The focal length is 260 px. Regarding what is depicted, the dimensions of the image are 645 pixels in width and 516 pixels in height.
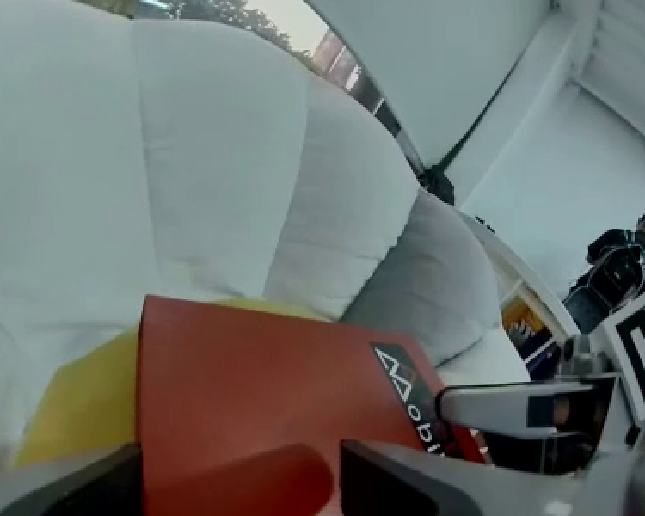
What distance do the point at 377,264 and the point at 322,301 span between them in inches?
4.00

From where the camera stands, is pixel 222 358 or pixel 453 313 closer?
pixel 222 358

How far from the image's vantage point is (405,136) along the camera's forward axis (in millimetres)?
1341

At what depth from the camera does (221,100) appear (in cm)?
24.4

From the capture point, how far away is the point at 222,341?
0.117 meters

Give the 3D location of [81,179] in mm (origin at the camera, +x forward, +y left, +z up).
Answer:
(137, 164, 68)

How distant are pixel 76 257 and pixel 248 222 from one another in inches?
6.78

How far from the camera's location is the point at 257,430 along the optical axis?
0.304 ft

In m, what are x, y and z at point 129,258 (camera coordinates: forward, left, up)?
(0.170, 0.150, 0.006)

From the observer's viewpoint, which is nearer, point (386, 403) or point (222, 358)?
point (222, 358)

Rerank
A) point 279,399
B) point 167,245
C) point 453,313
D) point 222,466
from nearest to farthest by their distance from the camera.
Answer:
1. point 222,466
2. point 279,399
3. point 167,245
4. point 453,313

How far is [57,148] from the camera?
11.9 centimetres

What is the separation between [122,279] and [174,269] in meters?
0.051

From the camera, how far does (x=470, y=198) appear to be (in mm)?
1952

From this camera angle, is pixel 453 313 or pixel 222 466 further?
pixel 453 313

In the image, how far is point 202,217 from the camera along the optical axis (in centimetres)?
23.0

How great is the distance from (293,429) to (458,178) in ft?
7.138

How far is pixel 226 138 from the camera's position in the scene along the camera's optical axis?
0.248 m

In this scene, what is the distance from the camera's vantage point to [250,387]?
0.106 m

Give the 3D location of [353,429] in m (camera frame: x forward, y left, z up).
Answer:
(0.119, -0.021, -0.086)

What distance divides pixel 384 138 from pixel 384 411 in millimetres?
398

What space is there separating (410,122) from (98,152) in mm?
1369

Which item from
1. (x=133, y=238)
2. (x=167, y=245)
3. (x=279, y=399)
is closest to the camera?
(x=279, y=399)
